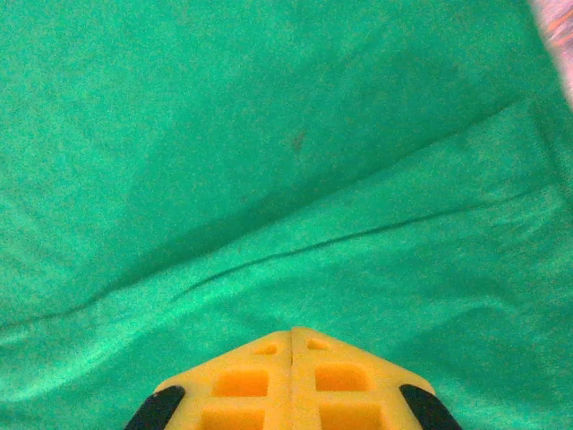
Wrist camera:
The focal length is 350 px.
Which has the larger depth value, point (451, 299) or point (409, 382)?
point (451, 299)
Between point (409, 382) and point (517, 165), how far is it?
8.0 cm
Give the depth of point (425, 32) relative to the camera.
11.5 cm
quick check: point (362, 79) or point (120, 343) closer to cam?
point (362, 79)
